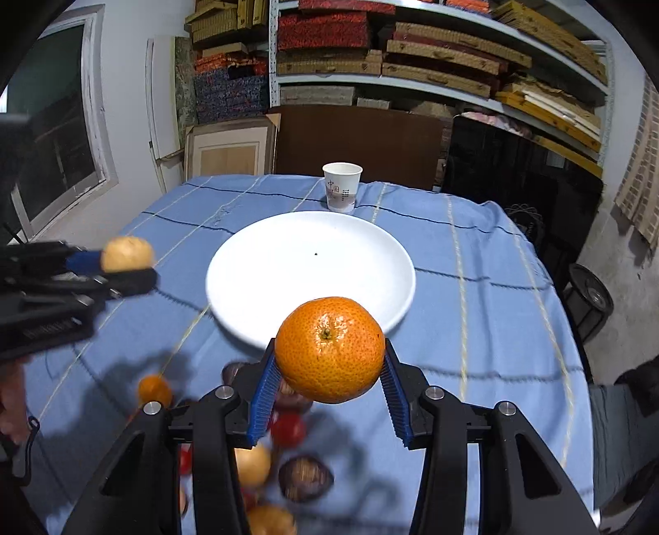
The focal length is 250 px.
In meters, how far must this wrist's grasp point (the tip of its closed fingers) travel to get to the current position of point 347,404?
0.115

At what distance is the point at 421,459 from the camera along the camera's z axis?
16.9cm

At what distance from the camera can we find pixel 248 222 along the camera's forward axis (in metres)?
0.442

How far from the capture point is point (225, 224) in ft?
1.425

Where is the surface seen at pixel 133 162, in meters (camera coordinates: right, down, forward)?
(-1.106, -0.659, 0.978)

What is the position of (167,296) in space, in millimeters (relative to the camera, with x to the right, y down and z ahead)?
(-228, 22, 301)

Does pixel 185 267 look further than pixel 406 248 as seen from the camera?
No

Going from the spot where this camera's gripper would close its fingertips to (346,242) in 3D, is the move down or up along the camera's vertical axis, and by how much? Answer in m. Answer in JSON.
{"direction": "up", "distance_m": 0.093}

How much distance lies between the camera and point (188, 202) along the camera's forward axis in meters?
0.512

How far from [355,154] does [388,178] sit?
0.205 meters

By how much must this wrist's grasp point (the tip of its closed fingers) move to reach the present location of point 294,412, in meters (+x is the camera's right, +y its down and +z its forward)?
(-0.031, 0.073, 0.060)

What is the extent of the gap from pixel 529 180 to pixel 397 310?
1.185 m

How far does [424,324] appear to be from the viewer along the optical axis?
0.926 feet

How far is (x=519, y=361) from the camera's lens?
229mm

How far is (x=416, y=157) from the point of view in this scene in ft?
3.536

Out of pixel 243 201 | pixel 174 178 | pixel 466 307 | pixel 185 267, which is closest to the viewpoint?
pixel 466 307

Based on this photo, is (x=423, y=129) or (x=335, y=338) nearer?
(x=335, y=338)

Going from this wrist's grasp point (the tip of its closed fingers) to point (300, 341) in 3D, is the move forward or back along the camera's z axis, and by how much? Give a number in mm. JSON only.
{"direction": "back", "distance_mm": 36}

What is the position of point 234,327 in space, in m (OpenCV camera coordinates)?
(-0.094, 0.045, 0.229)

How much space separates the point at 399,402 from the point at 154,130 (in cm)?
167.9

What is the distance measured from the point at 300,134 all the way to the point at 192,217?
92.6 centimetres

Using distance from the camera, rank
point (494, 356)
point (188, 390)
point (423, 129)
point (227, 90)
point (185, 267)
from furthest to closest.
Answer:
1. point (227, 90)
2. point (423, 129)
3. point (185, 267)
4. point (494, 356)
5. point (188, 390)

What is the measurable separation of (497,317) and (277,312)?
28.2 centimetres

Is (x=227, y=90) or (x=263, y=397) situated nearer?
(x=263, y=397)

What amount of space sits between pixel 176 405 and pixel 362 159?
4.050 ft

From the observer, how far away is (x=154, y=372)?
0.217 metres

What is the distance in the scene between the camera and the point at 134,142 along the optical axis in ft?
3.049
